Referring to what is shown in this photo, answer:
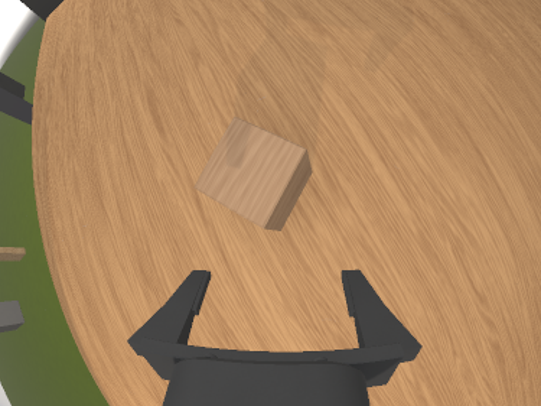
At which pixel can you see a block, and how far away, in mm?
(256, 174), 163 mm

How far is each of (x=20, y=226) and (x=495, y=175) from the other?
2707 mm

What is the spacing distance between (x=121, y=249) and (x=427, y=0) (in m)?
0.461

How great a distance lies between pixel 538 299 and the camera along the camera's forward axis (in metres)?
0.155

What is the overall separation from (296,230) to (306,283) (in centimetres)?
4.5

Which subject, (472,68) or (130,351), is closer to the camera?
(472,68)

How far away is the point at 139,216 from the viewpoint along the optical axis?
252 millimetres

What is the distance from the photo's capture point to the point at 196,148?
9.73 inches

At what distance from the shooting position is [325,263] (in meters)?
0.209

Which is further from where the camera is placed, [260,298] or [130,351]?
[130,351]

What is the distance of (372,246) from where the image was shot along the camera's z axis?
0.665ft

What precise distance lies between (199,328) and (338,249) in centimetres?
14.7

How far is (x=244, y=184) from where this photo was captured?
0.538 feet

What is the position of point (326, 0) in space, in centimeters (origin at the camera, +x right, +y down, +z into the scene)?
(6.1, -23.7, 24.2)

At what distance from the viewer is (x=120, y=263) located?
25.1cm

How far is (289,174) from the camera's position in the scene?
0.159m

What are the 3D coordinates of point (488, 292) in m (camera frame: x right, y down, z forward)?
(0.194, 0.084, 0.173)
